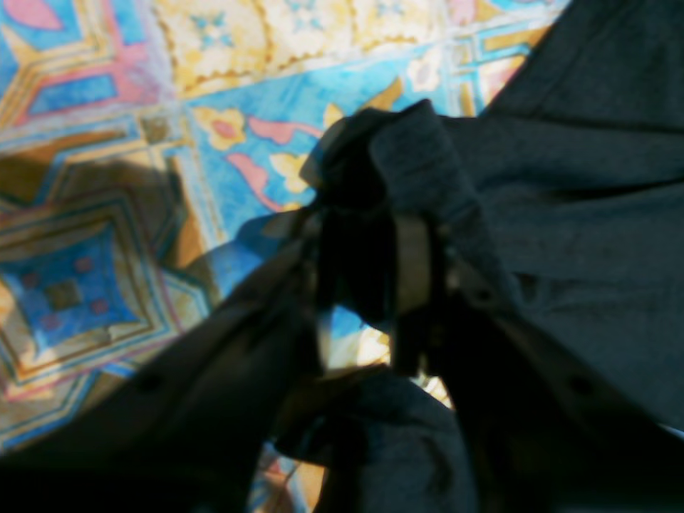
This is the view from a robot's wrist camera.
What's the distance to the t-shirt at (625, 213) from the camera position in mm? Roughly is fine. Just the number.
145
How far is the spot at (608, 105) from where the picture was taken in mm? Roughly is fine. Just the number.
138
Let me know the depth of the spot at (577, 109). Report lengths in mm. Roughly is fine. Just the number.
136
